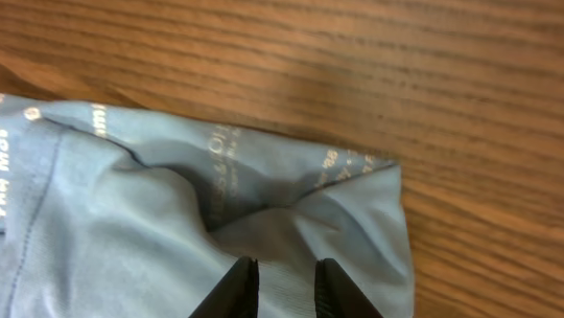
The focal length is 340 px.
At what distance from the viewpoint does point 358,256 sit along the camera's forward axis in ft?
0.495

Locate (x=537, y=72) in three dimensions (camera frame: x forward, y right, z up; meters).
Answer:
(0.149, 0.115, 0.039)

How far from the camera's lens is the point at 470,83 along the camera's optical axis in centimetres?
15.2

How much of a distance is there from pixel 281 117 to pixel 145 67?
71mm

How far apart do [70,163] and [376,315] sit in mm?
151

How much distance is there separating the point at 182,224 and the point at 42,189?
0.070 meters

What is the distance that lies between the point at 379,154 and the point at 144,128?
11.3 cm

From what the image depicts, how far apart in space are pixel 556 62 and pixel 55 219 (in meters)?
0.238

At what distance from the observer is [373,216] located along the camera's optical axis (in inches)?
5.99

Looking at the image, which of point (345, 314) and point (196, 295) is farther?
point (196, 295)

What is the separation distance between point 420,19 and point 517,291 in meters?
0.139

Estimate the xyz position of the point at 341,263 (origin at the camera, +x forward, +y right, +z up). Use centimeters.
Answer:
(14.7, 2.6, -4.5)

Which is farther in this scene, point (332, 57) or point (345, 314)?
point (332, 57)

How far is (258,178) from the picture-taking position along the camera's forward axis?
16.1cm

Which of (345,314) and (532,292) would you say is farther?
(532,292)

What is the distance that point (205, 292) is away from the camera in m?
0.147

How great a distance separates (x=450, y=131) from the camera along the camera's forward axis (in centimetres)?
15.6

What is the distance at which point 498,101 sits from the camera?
15.2cm

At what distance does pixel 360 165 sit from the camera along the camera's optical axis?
0.157m

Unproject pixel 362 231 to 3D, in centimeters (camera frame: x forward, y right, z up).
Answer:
(15.2, 3.6, -3.2)

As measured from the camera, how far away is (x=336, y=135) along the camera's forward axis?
0.162 m
